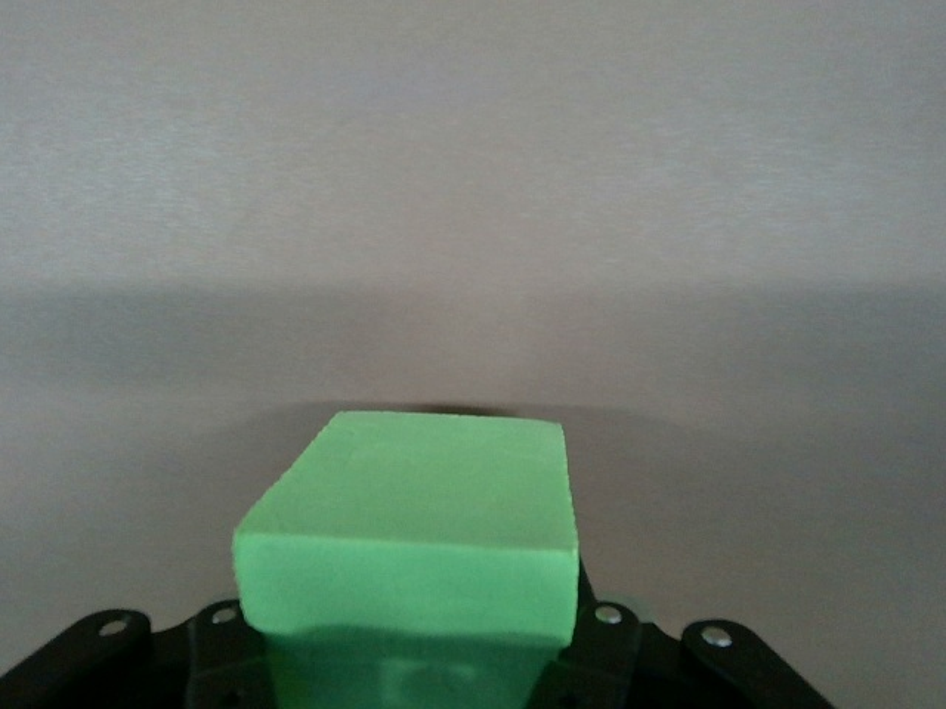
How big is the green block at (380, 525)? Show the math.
True size: about 5.8 cm
Edge pixels: (243, 520), (576, 533)
Apparent size = sqrt((576 - 243)^2 + (533 - 520)^2) = 333 px
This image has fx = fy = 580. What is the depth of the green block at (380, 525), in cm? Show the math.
Distance from the camera = focal length * true size / apparent size = 580 * 5.8 / 333 = 10.1 cm
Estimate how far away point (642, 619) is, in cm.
19.1
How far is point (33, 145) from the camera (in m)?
0.17
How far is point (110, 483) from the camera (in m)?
0.18
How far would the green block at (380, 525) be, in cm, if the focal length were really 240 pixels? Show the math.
Distance from the camera = focal length * true size / apparent size = 240 * 5.8 / 333 = 4.2 cm
